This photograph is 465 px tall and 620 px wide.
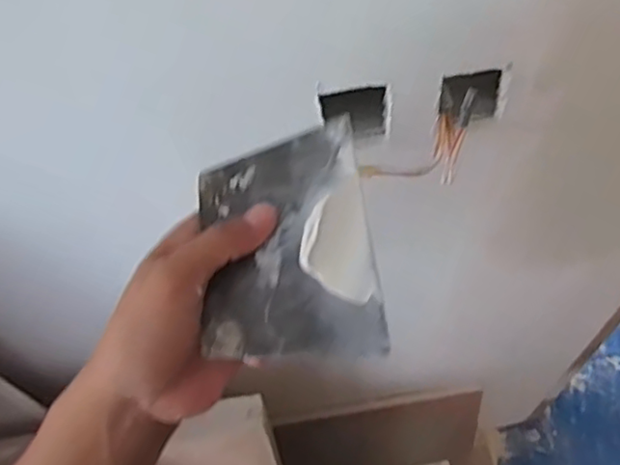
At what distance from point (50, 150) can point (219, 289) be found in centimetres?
43.1

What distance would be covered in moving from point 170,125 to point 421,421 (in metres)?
0.722

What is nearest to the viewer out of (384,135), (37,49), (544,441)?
(384,135)

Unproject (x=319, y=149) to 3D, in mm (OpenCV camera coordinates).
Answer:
(6, -48, 375)

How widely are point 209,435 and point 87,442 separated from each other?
48.9 cm

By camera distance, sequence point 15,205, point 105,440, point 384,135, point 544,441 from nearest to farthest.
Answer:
point 105,440, point 384,135, point 15,205, point 544,441

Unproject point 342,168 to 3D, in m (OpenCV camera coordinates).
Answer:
(0.018, -0.036, 0.363)

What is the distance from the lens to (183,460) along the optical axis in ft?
2.848

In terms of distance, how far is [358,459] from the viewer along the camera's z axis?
3.862 feet

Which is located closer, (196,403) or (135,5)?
(196,403)

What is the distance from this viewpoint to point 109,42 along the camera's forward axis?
0.674 meters

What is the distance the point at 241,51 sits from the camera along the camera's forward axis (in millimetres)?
784

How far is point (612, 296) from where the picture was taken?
955 millimetres

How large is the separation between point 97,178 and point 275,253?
0.463 m

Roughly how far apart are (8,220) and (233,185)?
0.418 metres

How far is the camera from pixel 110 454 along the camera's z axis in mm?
356

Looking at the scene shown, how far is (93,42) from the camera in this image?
659 millimetres

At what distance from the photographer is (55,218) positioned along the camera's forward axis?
73.7 centimetres

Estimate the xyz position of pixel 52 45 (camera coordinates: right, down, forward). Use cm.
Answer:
(-24.6, -17.9, 62.6)

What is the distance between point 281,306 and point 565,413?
142.3cm

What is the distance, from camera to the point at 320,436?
1162mm

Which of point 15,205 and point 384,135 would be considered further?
point 15,205

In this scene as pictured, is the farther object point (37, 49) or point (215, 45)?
point (215, 45)
